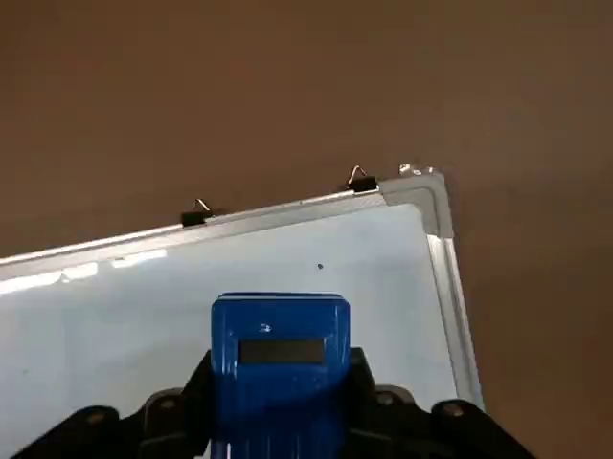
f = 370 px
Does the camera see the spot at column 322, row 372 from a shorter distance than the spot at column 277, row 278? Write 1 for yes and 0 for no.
1
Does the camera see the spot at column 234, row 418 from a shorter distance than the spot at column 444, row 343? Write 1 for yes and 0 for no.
1
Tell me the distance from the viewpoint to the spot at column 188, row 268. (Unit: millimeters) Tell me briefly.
258 millimeters.
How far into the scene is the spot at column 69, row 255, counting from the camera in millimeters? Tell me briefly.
Approximately 257 millimeters.
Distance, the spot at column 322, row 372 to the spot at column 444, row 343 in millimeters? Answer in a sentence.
It comes to 158 millimeters.
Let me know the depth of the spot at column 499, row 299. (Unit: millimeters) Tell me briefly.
Depth: 268 millimeters.
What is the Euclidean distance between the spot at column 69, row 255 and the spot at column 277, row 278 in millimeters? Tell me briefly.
Approximately 146 millimeters.
